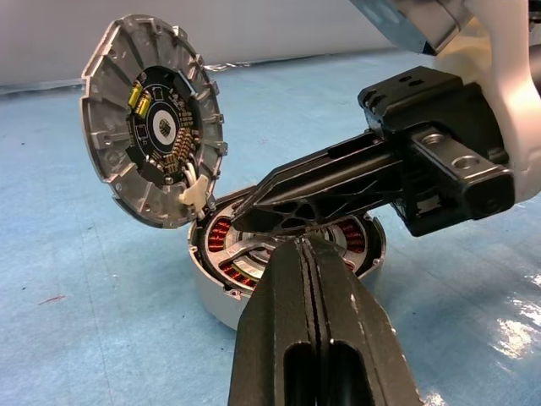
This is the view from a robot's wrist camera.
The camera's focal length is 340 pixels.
[request] How far back from the lens is point (88, 130)? Use cm. Round it.
[reply] Roughly 11cm.
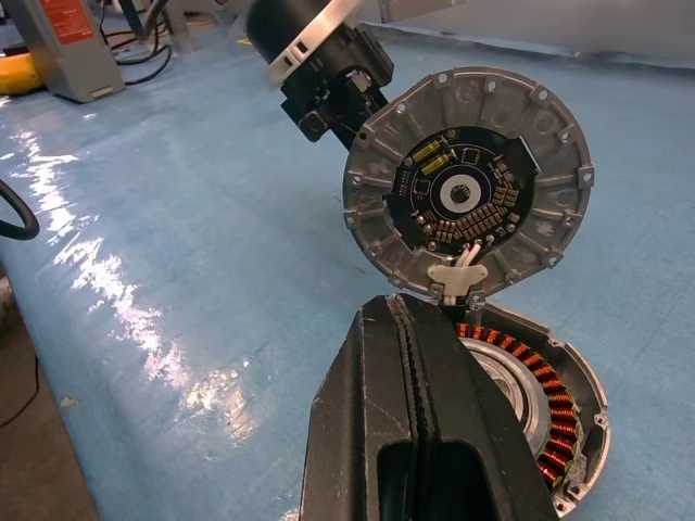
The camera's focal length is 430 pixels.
[request] How far back from the lens is point (444, 269)? Use cm. Round it.
[reply] Roughly 19cm.
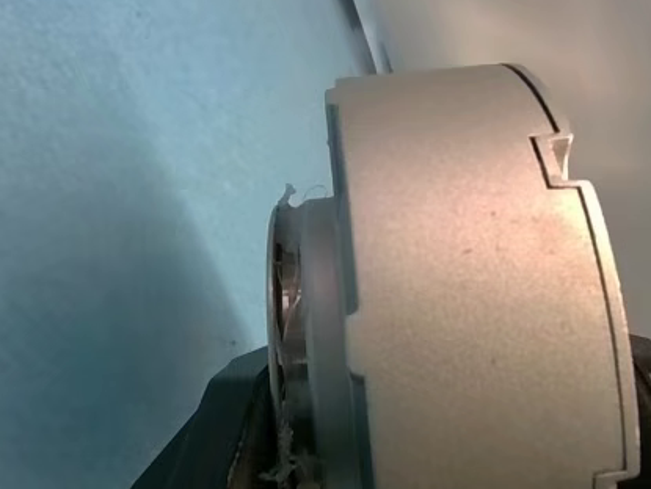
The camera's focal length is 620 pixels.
[request] How far back from the lens is point (251, 5)? Use cm. Round it.
[reply] Roughly 25cm.
